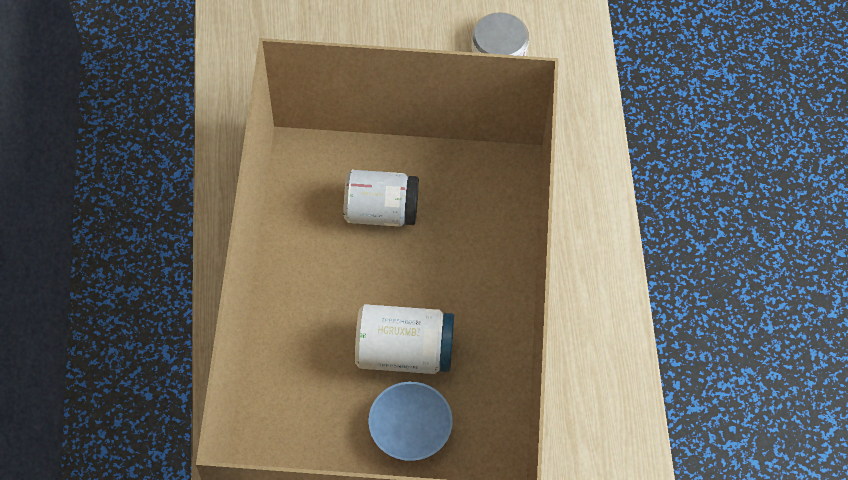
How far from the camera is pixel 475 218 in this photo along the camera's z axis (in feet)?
7.299

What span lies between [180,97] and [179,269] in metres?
0.397

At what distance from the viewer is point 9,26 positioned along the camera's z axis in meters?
2.621

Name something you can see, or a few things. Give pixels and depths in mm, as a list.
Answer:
- jar (404, 339): 2048 mm
- can (500, 35): 2331 mm

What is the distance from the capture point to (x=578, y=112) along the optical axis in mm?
2312

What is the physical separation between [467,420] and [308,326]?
0.834ft

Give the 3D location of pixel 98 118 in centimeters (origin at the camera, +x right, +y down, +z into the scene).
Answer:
(-66.6, -24.9, 322.1)

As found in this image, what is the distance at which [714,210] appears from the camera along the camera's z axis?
3.137 metres

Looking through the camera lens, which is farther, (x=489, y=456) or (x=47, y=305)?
(x=47, y=305)

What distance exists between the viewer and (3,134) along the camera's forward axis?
2.538 m

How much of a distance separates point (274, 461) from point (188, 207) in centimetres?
116.2

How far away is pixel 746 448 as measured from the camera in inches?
114.40

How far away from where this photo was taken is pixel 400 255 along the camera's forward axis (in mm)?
2196

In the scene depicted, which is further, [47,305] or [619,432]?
[47,305]

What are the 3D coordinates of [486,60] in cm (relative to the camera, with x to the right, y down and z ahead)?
(8.3, -24.0, 210.0)

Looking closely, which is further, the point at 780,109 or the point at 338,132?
the point at 780,109

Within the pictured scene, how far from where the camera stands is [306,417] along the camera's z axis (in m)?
2.083

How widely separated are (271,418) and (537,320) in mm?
375
